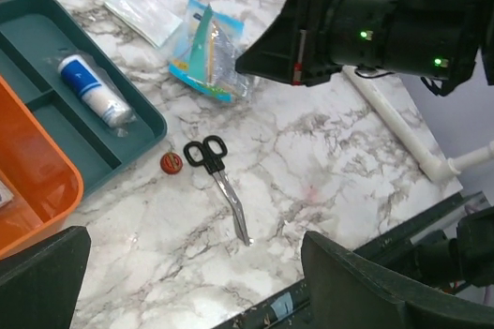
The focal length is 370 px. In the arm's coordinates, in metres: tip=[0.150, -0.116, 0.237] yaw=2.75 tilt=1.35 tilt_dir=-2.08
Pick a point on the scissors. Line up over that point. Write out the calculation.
Scissors: pixel (211, 160)
Going straight down, the gripper lands at: (86, 311)
Gap right in the image: about 0.126 m
Gap up in the image: about 0.186 m
Image right, in the arm's axes = (cos(yaw), sin(yaw)) = (cos(2.75), sin(2.75)) = (-0.924, 0.382)
Image up, in the arm's axes = (-sin(yaw), cos(yaw)) = (-0.382, -0.924)
Move = gap right * image right + gap up * image up = 0.126 * (-0.924, 0.382) + 0.186 * (-0.382, -0.924) = (-0.187, -0.124) m
Target = tip + move = (0.150, -0.116) + (-0.187, -0.124) = (-0.037, -0.240) m
Length of the move = sqrt((-0.187)^2 + (-0.124)^2) = 0.224 m
Lined up already (within 0.02 m)? 0.224 >= 0.02, so no
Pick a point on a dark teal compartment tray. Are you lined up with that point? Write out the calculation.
Dark teal compartment tray: pixel (23, 32)
Going straight down, the gripper lands at: (86, 311)
Gap right in the image: about -0.109 m
Gap up in the image: about 0.288 m
Image right, in the arm's axes = (cos(yaw), sin(yaw)) = (cos(2.75), sin(2.75)) = (-0.924, 0.382)
Image up, in the arm's axes = (-sin(yaw), cos(yaw)) = (-0.382, -0.924)
Move = gap right * image right + gap up * image up = -0.109 * (-0.924, 0.382) + 0.288 * (-0.382, -0.924) = (-0.009, -0.308) m
Target = tip + move = (0.150, -0.116) + (-0.009, -0.308) = (0.141, -0.424) m
Length of the move = sqrt((-0.009)^2 + (-0.308)^2) = 0.308 m
Lined up (within 0.02 m)? 0.308 >= 0.02, so no
